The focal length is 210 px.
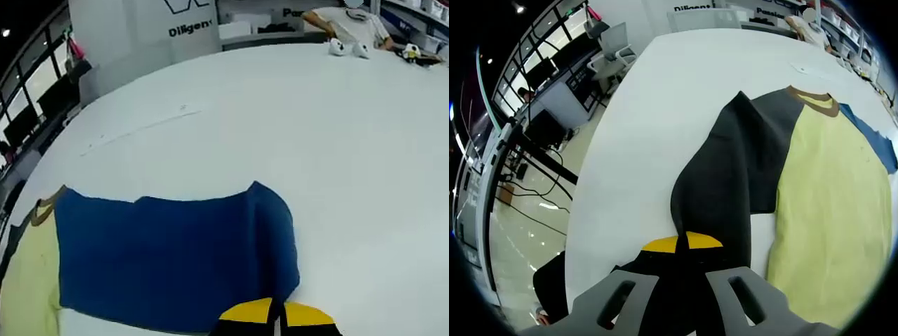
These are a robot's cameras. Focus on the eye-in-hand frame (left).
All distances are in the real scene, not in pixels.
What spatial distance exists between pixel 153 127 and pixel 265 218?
285 millimetres

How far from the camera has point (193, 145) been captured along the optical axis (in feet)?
0.878

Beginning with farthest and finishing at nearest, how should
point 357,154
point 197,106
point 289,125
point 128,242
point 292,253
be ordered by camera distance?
1. point 197,106
2. point 289,125
3. point 357,154
4. point 128,242
5. point 292,253

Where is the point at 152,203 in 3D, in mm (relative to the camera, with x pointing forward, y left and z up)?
(194, 71, -32)

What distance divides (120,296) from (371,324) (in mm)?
186

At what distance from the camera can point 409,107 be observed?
25.2cm

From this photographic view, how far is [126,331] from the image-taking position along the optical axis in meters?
0.116

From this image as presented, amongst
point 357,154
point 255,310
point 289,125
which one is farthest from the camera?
point 289,125

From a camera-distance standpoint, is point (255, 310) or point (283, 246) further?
point (283, 246)

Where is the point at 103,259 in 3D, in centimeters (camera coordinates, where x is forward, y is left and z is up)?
(16.3, 12.1, -7.7)

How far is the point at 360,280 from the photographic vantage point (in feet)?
0.336

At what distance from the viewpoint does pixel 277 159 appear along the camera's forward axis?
20.9 centimetres

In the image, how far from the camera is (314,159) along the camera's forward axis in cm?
19.7

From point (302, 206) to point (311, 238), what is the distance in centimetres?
3.0

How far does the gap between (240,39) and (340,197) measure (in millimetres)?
1887

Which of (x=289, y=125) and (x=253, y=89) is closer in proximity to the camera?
(x=289, y=125)

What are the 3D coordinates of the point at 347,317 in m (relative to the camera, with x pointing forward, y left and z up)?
(0.088, -0.073, -0.092)

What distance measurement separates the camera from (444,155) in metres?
0.157

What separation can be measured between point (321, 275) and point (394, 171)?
0.455 ft

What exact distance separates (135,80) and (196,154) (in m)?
0.817

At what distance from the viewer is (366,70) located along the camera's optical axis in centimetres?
40.8

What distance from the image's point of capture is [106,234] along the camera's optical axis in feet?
0.608
